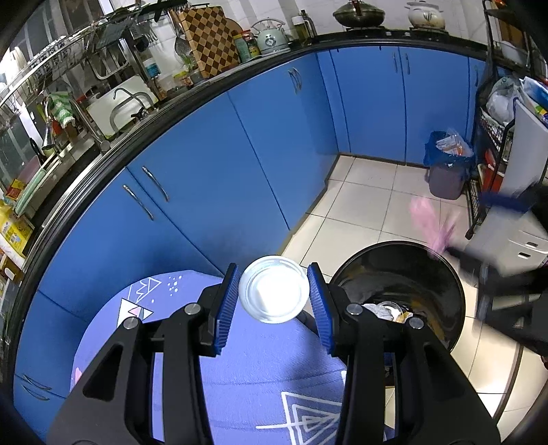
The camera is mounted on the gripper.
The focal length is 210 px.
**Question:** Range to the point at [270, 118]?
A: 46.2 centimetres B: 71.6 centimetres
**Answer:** B

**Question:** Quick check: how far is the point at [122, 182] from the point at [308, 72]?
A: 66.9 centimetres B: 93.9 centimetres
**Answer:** B

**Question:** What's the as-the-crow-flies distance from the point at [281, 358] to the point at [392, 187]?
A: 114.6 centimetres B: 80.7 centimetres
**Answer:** A

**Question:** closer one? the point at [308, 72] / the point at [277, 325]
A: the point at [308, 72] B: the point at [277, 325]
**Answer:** B

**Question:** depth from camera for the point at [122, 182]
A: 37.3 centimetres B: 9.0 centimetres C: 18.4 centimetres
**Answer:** A

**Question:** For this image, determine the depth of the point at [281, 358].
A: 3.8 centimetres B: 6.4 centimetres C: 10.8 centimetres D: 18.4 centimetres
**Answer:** D

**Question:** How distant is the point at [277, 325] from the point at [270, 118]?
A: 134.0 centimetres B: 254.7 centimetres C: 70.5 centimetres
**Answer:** C

